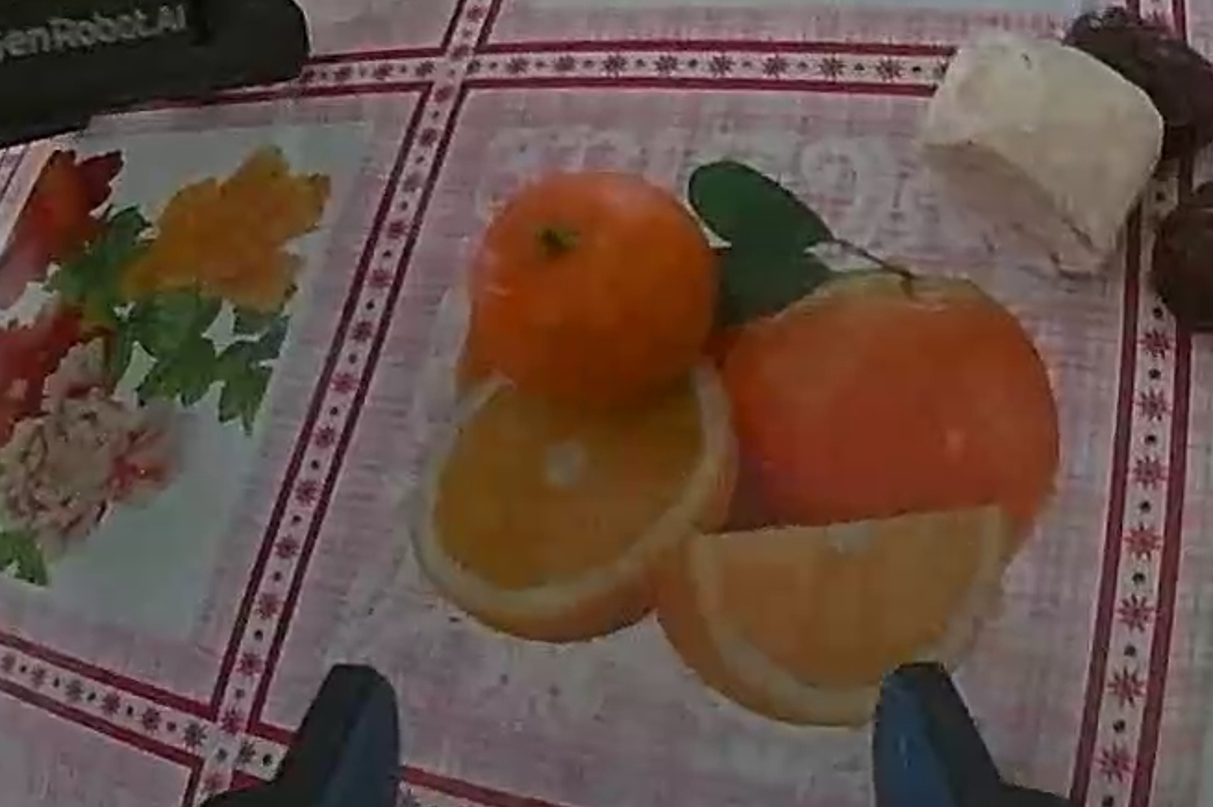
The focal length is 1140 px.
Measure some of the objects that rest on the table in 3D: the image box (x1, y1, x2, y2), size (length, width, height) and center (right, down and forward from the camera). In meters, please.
- white food block: [920, 31, 1165, 274]; [0.030, 0.021, 0.026]; [0.058, -0.032, 0.142] m

